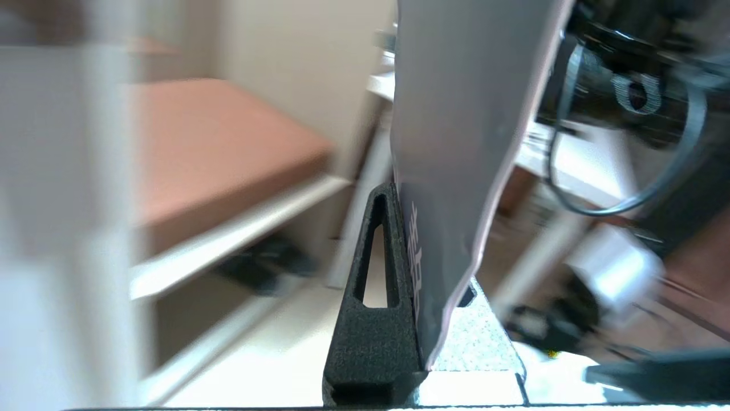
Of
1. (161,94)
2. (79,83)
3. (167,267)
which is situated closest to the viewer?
(79,83)

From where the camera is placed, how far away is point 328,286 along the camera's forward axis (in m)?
1.308

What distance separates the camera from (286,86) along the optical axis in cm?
101.6

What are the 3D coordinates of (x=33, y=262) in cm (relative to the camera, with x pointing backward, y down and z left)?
(-28.4, 3.8, 25.7)

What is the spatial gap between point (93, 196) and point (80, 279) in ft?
0.282

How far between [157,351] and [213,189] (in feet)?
1.517

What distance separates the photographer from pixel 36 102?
0.762 feet

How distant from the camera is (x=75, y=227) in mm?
300

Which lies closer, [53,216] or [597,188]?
[53,216]

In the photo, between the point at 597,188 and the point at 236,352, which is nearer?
the point at 597,188

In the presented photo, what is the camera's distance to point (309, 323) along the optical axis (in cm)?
116.2

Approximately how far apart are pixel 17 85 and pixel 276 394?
92.0 centimetres

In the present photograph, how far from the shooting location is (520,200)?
6.769ft

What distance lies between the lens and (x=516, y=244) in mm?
1895

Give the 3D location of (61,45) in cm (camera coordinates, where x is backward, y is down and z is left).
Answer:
(-21.4, -9.8, 17.8)

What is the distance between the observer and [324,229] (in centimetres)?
115.4

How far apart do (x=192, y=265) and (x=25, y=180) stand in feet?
1.399

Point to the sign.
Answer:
[455, 142]
